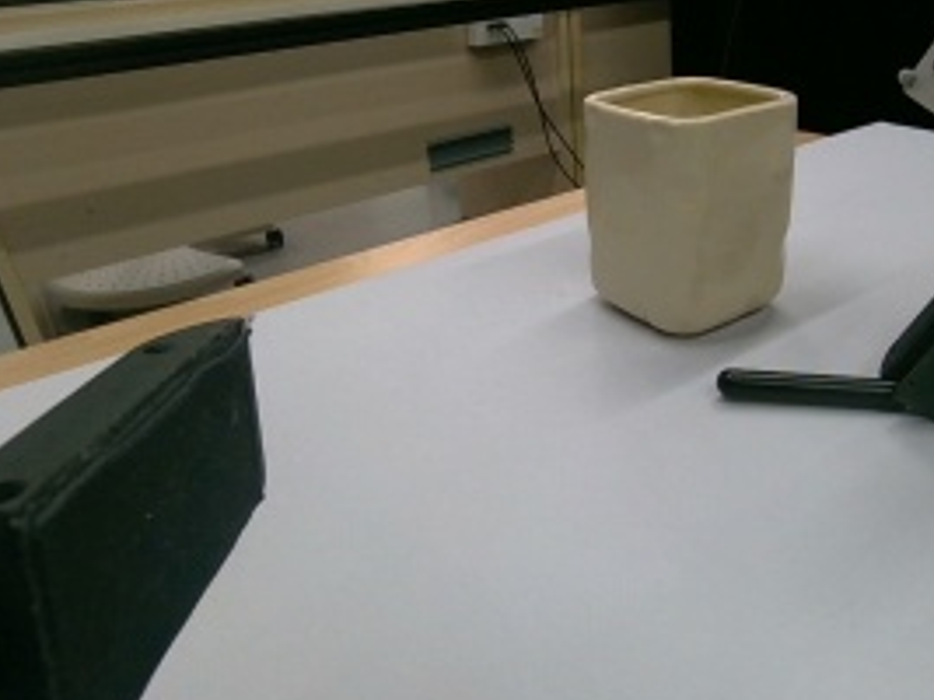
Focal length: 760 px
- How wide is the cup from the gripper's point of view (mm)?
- The physical width of the cup comes out to 94 millimetres.
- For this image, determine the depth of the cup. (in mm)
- The distance between the camera and the cup comes out to 318 millimetres.
